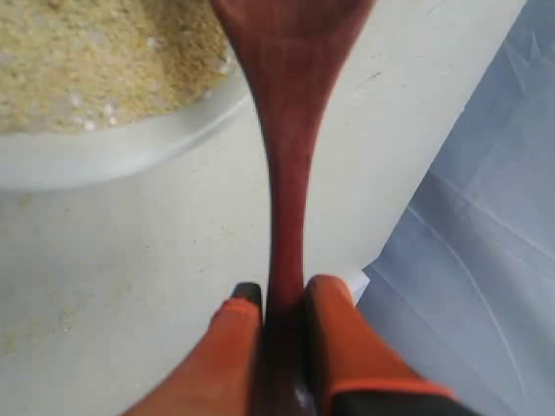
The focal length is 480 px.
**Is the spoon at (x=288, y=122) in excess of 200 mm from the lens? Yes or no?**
No.

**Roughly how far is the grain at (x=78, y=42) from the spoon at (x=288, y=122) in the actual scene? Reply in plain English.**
The segment joining the grain at (x=78, y=42) and the spoon at (x=288, y=122) has a length of 55 mm.

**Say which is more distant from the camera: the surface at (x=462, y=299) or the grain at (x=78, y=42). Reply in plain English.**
Seen from the camera, of the surface at (x=462, y=299) and the grain at (x=78, y=42) the further one is the surface at (x=462, y=299).

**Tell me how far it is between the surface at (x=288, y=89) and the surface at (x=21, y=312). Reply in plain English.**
The vector from the surface at (x=288, y=89) to the surface at (x=21, y=312) has a length of 214 mm.

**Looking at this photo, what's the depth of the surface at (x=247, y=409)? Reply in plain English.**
From the lens, the surface at (x=247, y=409) is about 84 mm away.

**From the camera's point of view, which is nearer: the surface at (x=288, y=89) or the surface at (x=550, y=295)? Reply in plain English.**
In the comparison between the surface at (x=288, y=89) and the surface at (x=550, y=295), the closer to the camera is the surface at (x=288, y=89).

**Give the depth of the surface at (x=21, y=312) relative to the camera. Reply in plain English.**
The scene depth at the surface at (x=21, y=312) is 247 mm.

